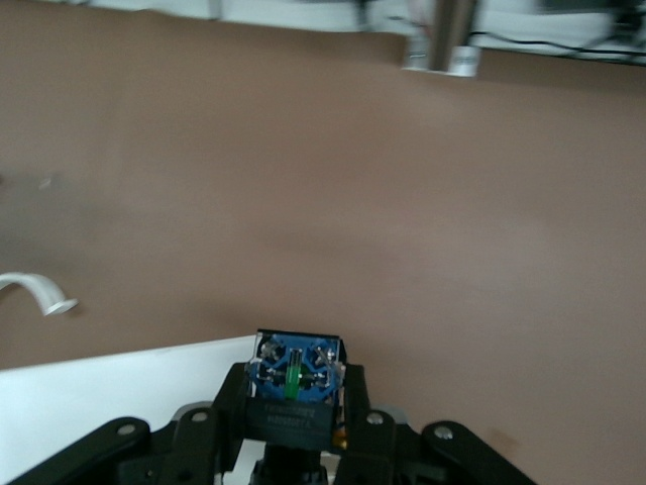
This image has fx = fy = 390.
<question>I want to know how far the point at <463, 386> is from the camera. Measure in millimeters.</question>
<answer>It's 440 millimeters away.</answer>
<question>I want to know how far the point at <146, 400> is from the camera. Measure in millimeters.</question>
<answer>It's 281 millimeters away.</answer>
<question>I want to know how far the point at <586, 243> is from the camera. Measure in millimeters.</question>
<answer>It's 437 millimeters away.</answer>
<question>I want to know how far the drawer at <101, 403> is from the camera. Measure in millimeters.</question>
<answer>It's 290 millimeters away.</answer>
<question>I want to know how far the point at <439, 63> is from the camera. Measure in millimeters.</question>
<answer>It's 476 millimeters away.</answer>
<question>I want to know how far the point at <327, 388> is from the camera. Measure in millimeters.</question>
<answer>It's 146 millimeters away.</answer>
